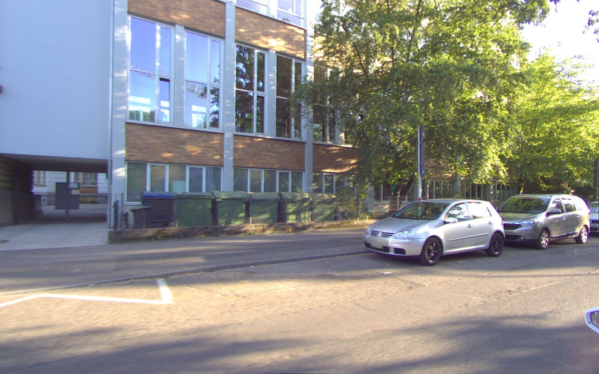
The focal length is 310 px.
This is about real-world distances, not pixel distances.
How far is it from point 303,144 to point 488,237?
1094 cm

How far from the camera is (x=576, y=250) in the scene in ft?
29.1

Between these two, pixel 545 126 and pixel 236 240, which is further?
pixel 545 126

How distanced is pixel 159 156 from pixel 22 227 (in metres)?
5.56

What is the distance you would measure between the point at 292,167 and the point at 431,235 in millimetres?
10538

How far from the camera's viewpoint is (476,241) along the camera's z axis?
7821 mm

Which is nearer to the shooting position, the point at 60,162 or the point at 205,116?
the point at 205,116

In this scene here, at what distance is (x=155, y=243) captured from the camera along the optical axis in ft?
28.7

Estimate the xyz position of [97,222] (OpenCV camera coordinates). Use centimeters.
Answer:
(-925, 145, 1393)

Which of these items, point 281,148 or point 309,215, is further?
point 281,148

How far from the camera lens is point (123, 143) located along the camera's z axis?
12.7 meters

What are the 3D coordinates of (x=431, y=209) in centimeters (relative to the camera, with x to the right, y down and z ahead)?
(372, 56, 878)

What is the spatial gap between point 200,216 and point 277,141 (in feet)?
23.2

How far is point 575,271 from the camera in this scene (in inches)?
244

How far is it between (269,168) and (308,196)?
4.43m

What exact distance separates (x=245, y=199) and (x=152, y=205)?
384cm

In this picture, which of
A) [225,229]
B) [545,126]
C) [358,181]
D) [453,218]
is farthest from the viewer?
[545,126]

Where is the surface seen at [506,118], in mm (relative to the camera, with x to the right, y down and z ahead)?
(8323, -2777, 12495)

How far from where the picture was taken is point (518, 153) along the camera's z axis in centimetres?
1947

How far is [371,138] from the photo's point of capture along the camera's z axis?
12807 mm

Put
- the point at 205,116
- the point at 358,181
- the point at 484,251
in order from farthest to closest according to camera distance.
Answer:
the point at 358,181
the point at 205,116
the point at 484,251

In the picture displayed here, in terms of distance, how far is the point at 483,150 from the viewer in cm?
1412

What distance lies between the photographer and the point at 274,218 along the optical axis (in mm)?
11931
